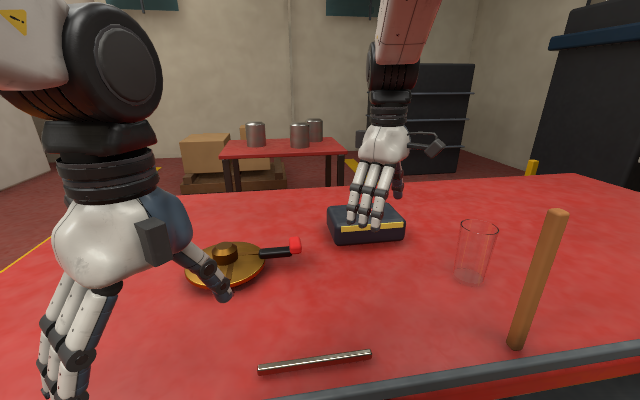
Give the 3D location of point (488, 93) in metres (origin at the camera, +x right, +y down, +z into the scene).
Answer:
(2.965, -1.874, 5.093)

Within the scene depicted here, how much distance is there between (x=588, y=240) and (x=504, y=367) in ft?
2.064

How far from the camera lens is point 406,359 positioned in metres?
0.462

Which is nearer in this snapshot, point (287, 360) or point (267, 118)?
point (287, 360)

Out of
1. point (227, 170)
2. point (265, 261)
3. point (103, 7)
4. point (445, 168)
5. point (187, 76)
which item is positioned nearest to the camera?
point (103, 7)

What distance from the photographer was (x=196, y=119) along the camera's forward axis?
5155 millimetres

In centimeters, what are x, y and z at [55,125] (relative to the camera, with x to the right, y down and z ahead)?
(-17.7, -5.0, 19.4)

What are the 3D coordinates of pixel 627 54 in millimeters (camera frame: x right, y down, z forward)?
(2808, -1329, 2643)

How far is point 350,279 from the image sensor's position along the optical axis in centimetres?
65.0

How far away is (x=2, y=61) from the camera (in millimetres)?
129

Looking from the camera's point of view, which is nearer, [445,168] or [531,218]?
[531,218]

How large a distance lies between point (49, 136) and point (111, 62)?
0.073m

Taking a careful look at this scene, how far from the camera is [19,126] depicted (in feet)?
12.963

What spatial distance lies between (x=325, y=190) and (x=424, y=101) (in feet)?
10.719

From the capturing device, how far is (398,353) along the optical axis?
472mm

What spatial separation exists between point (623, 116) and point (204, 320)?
3871mm

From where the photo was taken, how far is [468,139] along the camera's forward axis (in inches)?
224.02

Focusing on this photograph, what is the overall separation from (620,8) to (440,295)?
3814 millimetres

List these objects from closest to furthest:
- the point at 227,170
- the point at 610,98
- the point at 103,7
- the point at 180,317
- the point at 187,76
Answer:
1. the point at 103,7
2. the point at 180,317
3. the point at 227,170
4. the point at 610,98
5. the point at 187,76

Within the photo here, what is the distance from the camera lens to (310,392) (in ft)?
1.274

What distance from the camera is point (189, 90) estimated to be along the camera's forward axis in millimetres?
4967

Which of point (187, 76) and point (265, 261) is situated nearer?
point (265, 261)

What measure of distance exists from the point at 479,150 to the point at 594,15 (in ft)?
8.826
